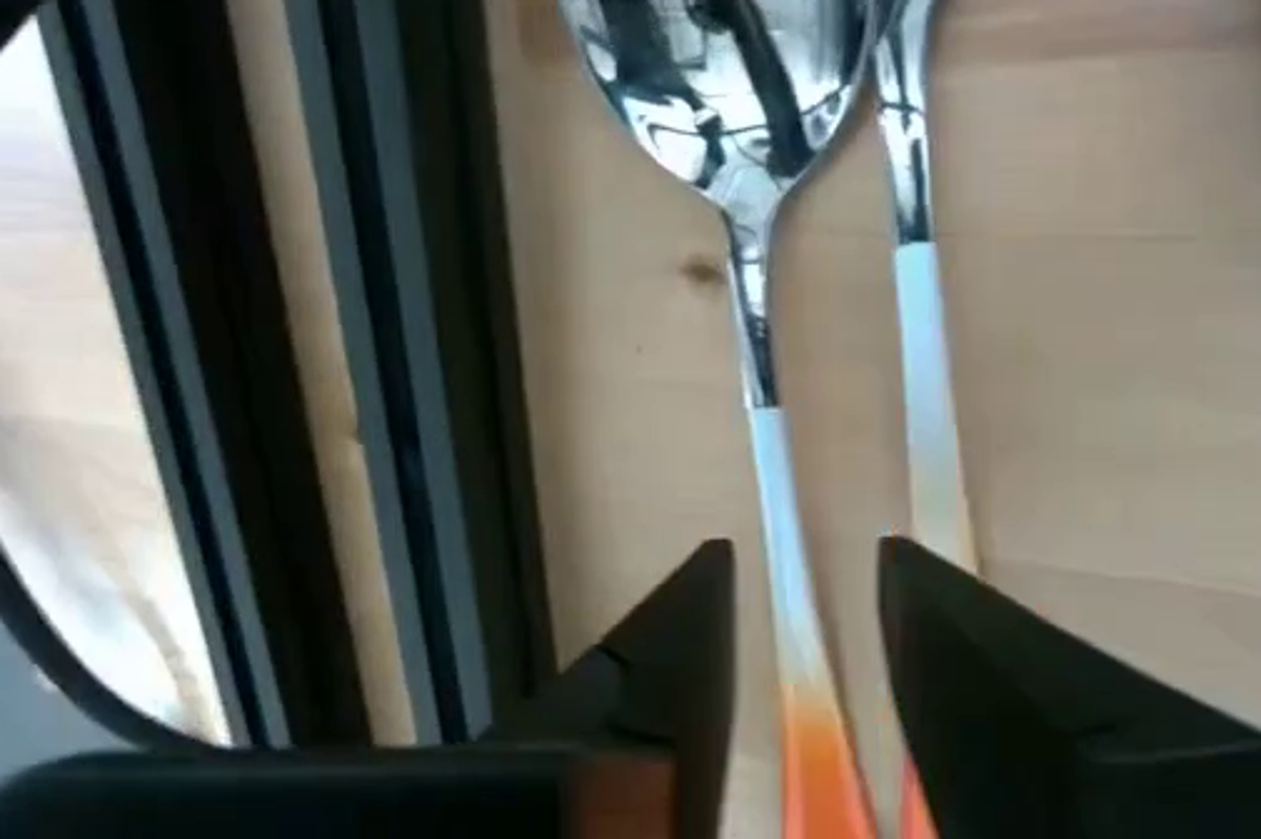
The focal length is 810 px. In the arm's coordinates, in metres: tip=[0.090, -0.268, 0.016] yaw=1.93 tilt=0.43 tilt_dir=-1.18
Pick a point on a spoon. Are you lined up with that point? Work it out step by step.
Spoon: pixel (742, 141)
Where the gripper would land: (845, 499)
Error right in the image ~ -0.017 m
Error up in the image ~ 0.053 m
Image right, in the arm's axes = (cos(yaw), sin(yaw)) = (cos(1.93), sin(1.93)) = (-0.352, 0.936)
Image up, in the arm's axes = (-sin(yaw), cos(yaw)) = (-0.936, -0.352)
Move = error right * image right + error up * image up = -0.017 * (-0.352, 0.936) + 0.053 * (-0.936, -0.352) = (-0.044, -0.035) m
New position = tip + move = (0.090, -0.268) + (-0.044, -0.035) = (0.046, -0.303) m
Length of the move = sqrt((-0.044)**2 + (-0.035)**2) = 0.056 m
Lined up (within 0.02 m)? 0.056 >= 0.02, so no
